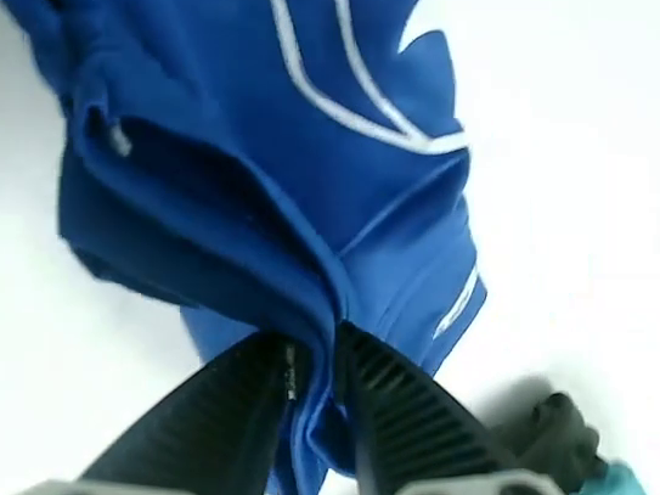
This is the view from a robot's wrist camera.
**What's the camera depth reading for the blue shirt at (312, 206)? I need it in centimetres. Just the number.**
17

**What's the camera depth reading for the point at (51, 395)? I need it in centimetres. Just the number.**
18

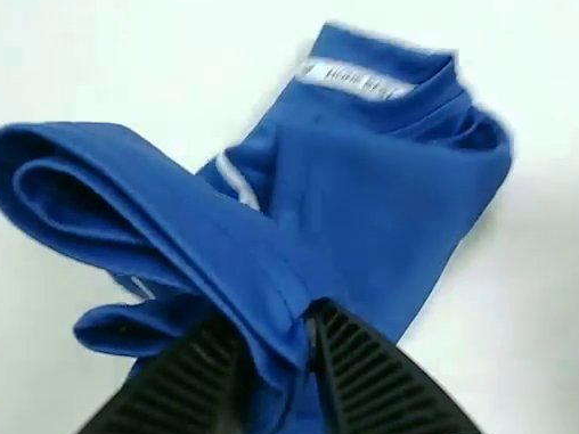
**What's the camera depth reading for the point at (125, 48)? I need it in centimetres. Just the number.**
26

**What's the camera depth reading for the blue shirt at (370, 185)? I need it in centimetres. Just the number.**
21

